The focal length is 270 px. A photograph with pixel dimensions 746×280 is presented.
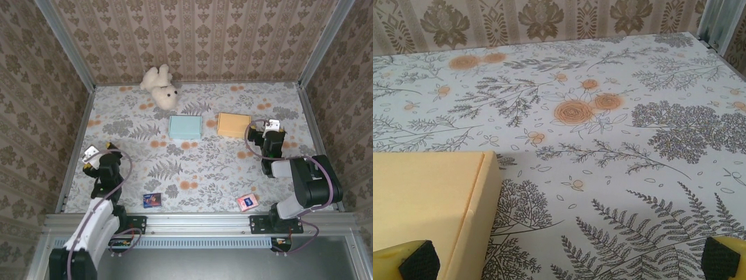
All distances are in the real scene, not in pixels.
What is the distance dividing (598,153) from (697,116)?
117 mm

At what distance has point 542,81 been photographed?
330 millimetres

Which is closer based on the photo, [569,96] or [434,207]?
[434,207]

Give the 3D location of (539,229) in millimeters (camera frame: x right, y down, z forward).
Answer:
(-14, 63, 191)

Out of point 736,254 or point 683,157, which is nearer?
point 736,254

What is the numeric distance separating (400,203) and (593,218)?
0.409 ft

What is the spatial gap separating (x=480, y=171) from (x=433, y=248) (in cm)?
8.8

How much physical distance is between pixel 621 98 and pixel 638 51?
0.119 m

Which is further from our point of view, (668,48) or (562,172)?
(668,48)

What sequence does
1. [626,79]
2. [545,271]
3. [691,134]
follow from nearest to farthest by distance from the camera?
1. [545,271]
2. [691,134]
3. [626,79]

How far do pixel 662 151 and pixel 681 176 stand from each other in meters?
0.030

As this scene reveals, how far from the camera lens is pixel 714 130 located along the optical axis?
0.259 metres

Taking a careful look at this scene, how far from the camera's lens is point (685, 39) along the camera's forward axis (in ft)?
1.334

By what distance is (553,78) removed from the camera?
33.4cm

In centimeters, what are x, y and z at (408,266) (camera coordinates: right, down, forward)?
(-4.3, 3.6, 7.8)

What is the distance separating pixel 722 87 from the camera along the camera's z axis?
31.1 centimetres

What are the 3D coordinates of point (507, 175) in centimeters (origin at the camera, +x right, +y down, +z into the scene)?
(-4.3, 3.0, 22.7)

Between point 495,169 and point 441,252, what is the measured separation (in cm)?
6.8

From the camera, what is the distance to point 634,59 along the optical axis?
364 millimetres

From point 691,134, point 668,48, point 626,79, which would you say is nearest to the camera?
point 691,134

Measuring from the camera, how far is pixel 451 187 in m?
0.168

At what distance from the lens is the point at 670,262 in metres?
0.170

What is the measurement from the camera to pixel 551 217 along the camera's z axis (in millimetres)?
197
